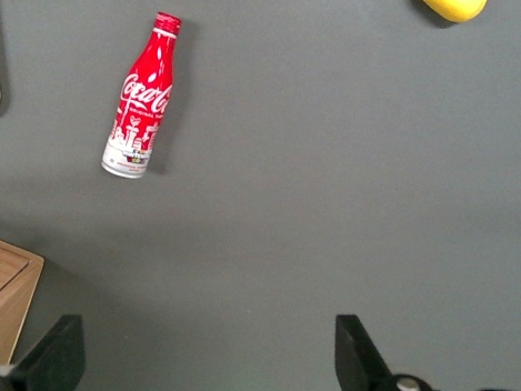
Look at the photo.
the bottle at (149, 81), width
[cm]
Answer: About 4.9 centimeters across.
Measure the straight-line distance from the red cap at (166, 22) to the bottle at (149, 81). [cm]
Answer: approx 6.6 centimeters
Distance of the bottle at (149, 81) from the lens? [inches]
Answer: It's 18.1 inches away.
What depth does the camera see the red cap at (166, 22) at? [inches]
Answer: That's 18.1 inches.
